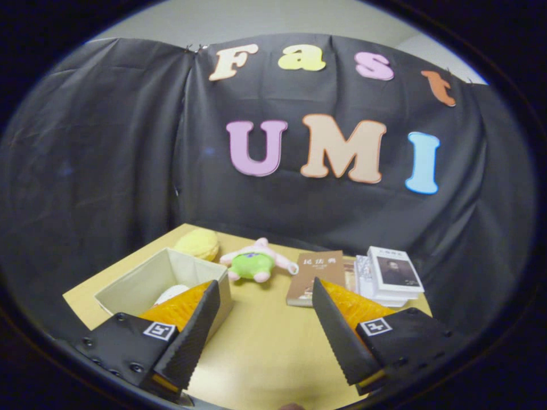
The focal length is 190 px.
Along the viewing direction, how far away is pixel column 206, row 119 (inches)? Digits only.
36.4
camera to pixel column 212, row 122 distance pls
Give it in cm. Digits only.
92.8
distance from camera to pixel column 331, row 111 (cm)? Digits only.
70.8
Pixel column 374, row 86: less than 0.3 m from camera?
No.
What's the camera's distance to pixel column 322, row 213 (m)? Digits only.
0.857
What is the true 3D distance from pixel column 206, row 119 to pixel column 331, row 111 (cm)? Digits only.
68.1
